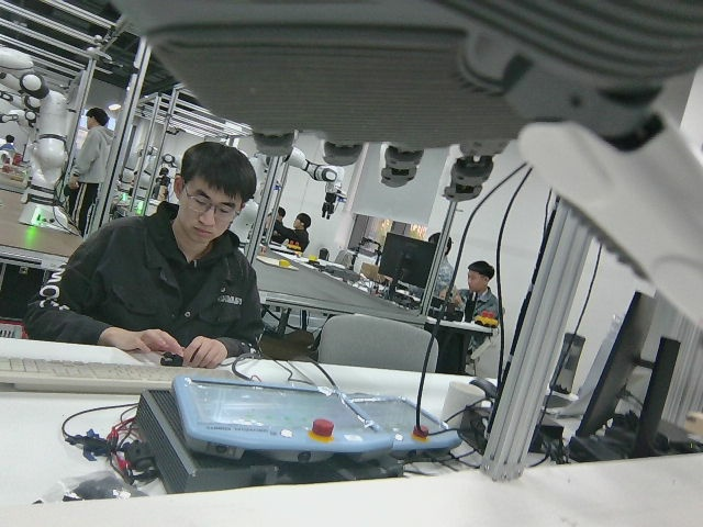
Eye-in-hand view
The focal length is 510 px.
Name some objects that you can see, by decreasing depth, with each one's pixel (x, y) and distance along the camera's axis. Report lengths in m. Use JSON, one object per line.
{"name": "gray chair", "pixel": [355, 339], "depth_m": 1.539}
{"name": "black computer monitor", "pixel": [662, 368], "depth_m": 1.225}
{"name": "white cup", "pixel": [459, 395], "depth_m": 1.162}
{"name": "white keyboard", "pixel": [32, 374], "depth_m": 0.815}
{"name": "clear plastic bag", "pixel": [102, 484], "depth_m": 0.615}

